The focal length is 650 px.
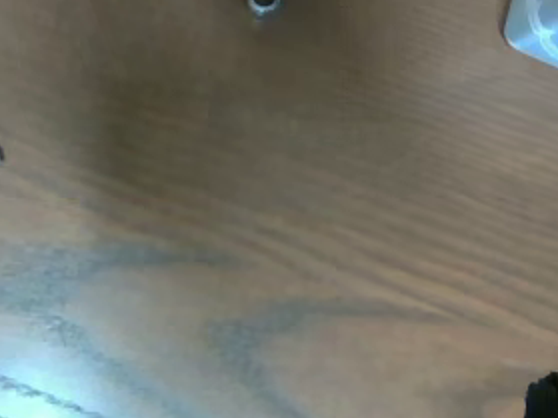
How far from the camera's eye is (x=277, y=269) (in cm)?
29.4

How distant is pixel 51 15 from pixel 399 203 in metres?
0.179

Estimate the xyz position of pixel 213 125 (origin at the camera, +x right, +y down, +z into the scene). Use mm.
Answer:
(-30, -38, 290)

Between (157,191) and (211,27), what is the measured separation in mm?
79

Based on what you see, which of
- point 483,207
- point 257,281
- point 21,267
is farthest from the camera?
point 483,207

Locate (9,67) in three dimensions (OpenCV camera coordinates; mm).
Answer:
(-118, -62, 270)

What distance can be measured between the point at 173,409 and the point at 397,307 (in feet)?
0.362

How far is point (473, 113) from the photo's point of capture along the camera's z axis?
31.8 centimetres

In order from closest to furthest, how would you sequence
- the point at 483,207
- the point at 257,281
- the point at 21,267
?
the point at 21,267 < the point at 257,281 < the point at 483,207

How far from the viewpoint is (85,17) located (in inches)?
10.95

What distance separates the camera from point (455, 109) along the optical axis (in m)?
0.317

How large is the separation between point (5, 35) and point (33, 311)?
0.396 ft

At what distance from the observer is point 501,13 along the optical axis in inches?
12.75

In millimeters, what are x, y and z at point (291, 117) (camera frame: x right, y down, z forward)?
(5, -42, 298)

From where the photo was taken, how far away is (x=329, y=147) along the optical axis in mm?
302

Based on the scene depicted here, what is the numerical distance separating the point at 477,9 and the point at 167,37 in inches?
5.96

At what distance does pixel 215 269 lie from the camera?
0.288 metres

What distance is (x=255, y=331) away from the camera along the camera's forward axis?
0.954ft

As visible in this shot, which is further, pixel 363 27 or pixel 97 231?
pixel 363 27

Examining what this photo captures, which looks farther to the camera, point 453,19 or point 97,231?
point 453,19

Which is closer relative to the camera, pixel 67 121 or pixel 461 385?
pixel 67 121

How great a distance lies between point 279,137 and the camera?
296 millimetres

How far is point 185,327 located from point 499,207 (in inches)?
6.21
